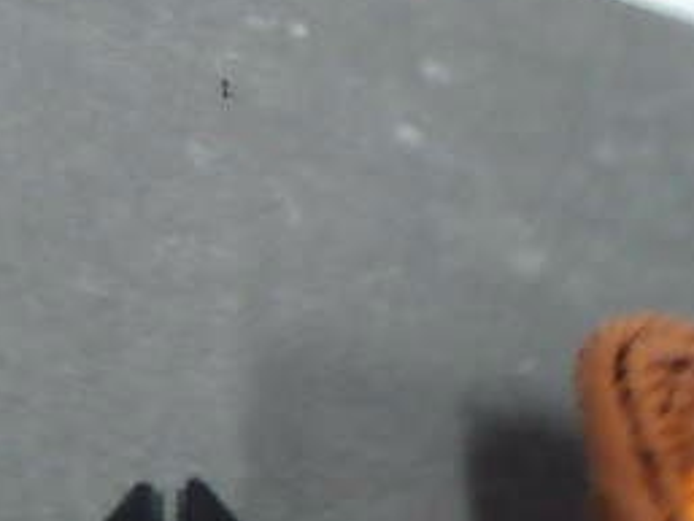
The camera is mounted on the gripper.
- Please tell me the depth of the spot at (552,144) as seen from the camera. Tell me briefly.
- The camera sees the spot at (552,144) at a depth of 21.8 in.
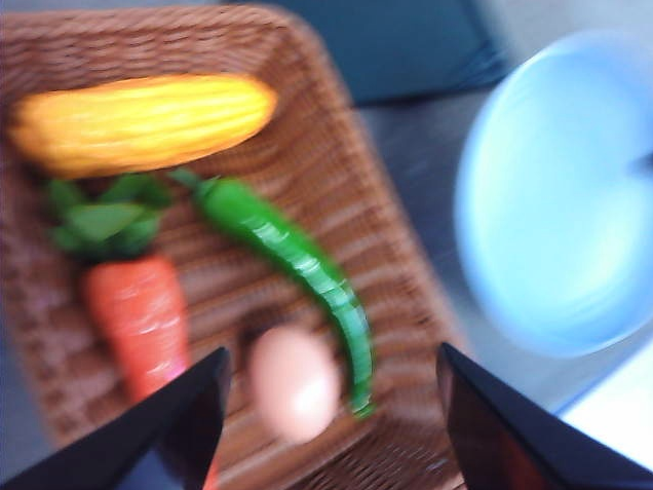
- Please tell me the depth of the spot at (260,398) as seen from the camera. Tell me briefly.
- The camera sees the spot at (260,398) at a depth of 9.3 in.
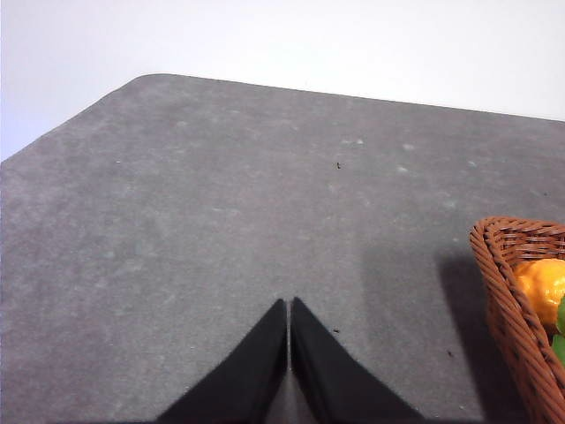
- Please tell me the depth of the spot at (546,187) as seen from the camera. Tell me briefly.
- The camera sees the spot at (546,187) at a depth of 19.1 in.
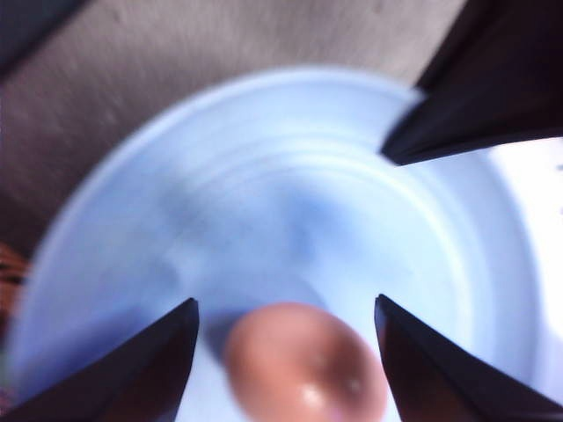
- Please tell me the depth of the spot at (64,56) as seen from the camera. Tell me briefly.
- The camera sees the spot at (64,56) at a depth of 9.9 in.
